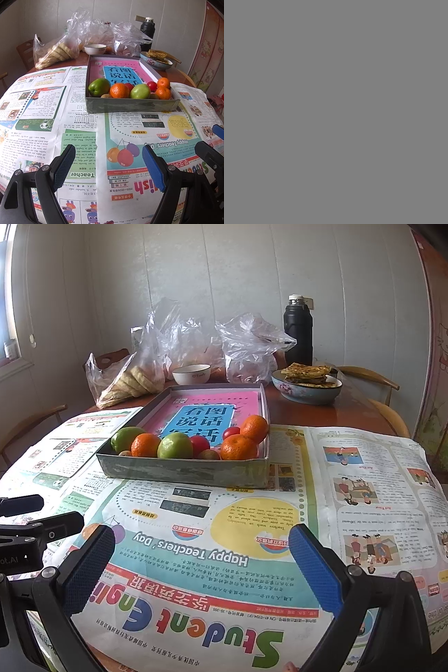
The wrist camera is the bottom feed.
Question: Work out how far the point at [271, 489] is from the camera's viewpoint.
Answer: About 238 mm.

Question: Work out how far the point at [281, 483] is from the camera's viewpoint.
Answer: About 246 mm.

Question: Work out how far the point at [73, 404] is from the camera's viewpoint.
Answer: About 1071 mm.

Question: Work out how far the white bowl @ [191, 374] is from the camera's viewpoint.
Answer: About 549 mm.

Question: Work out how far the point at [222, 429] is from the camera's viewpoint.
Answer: About 343 mm.

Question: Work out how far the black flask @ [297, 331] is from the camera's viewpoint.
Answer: About 593 mm.

